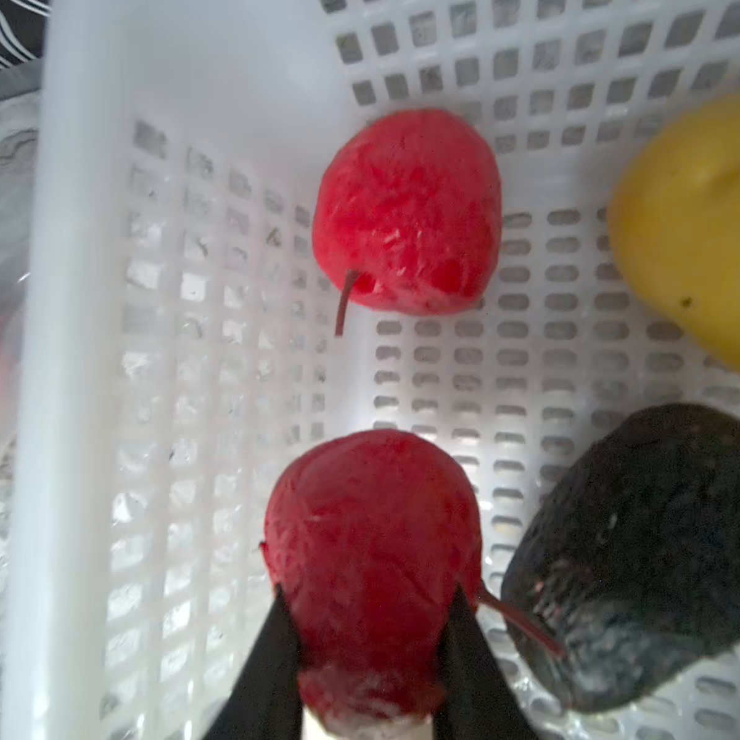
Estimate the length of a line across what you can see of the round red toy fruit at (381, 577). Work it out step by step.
True size ≈ 3.9 cm
Endpoints: (287, 602), (480, 551)
Apparent size = √((480 - 287)² + (602 - 551)²) = 200 px
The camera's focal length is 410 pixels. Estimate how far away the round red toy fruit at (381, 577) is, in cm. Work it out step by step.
Distance from the camera = focal length · true size / apparent size = 410 · 3.9 / 200 = 8.0 cm
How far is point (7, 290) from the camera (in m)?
0.25
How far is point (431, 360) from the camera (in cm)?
16.2
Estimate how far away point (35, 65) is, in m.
0.28
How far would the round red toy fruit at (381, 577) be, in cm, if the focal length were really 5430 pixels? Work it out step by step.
Distance from the camera = focal length · true size / apparent size = 5430 · 3.9 / 200 = 105.9 cm
